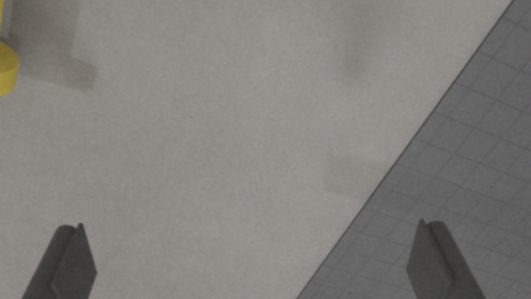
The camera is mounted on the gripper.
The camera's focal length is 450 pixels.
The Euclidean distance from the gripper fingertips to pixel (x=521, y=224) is 13.3 cm.
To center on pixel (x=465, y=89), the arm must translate right.
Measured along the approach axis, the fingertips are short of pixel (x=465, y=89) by 5.9 cm.
